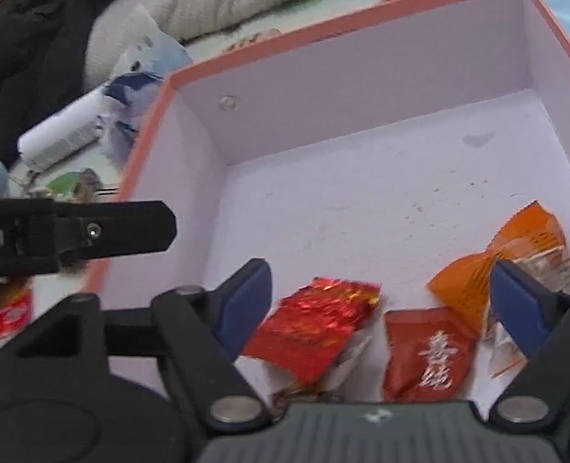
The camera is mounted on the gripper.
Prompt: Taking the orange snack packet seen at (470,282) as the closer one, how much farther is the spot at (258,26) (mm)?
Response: 351 mm

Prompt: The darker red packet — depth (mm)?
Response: 265 mm

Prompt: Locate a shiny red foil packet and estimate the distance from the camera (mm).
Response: (317,321), 284 mm

